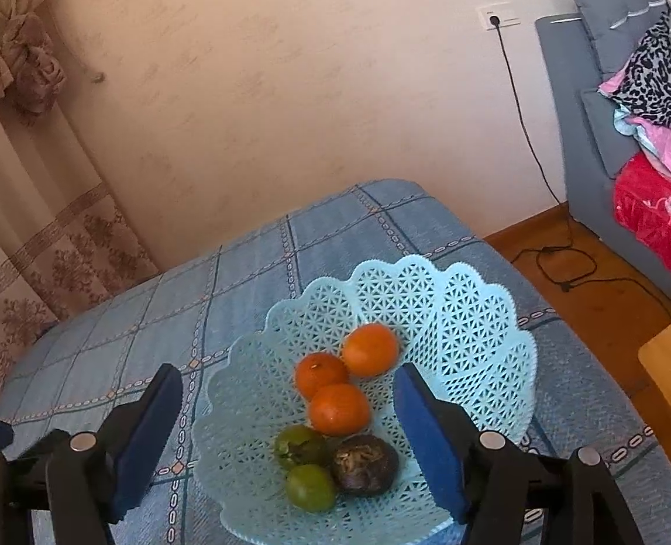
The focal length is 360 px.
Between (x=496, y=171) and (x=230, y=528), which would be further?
(x=496, y=171)

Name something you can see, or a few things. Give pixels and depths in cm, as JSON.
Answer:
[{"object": "pale blue lattice basket", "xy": [441, 298], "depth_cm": 24.9}, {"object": "dark wrinkled fruit", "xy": [366, 463], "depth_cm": 17.9}]

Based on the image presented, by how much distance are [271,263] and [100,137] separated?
98.6 cm

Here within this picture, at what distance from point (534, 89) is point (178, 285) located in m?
1.39

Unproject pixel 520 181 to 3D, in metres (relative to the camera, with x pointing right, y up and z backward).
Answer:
(0.766, 0.366, -1.302)

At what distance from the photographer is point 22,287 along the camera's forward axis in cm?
57.6

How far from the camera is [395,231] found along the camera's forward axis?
15.95 inches

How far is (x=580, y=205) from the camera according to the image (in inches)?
50.17

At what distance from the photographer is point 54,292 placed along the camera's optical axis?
0.70 meters

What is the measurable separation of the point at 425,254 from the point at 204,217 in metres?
1.02

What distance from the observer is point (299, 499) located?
17.1cm

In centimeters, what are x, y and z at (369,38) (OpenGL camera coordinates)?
(13.4, 74.5, -97.7)

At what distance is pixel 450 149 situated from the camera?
120.1cm

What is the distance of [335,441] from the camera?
0.685 ft

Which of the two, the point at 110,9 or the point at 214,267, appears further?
the point at 110,9

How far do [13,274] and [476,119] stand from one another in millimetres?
1474

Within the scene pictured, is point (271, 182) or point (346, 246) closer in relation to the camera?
point (346, 246)

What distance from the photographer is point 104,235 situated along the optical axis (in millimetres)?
1070
